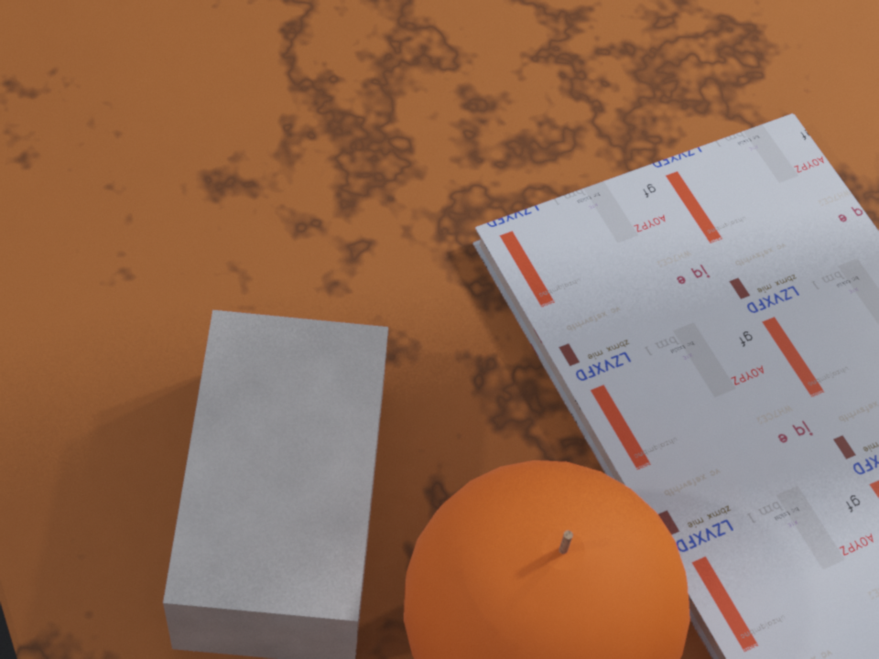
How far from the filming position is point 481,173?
611 mm

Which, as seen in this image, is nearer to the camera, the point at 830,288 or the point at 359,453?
the point at 359,453

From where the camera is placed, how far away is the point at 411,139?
61.7 centimetres

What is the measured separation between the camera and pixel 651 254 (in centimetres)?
58.5

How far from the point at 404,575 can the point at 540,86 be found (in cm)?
21.0

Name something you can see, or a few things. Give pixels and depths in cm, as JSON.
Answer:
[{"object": "block", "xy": [277, 489], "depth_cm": 49.7}]

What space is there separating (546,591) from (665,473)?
0.107 metres

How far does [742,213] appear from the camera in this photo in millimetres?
597

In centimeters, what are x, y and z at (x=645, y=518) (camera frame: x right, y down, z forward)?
(5.9, 5.4, 46.8)

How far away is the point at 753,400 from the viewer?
55.6 cm

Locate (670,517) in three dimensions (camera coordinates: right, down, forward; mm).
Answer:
(75, 61, 532)

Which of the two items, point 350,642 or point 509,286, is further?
point 509,286

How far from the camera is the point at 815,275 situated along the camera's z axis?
0.585 metres

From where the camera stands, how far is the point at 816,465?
1.789 feet

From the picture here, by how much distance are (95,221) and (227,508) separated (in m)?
0.145

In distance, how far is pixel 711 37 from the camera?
0.654m

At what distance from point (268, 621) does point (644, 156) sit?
0.792 feet

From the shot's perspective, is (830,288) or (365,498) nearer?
(365,498)
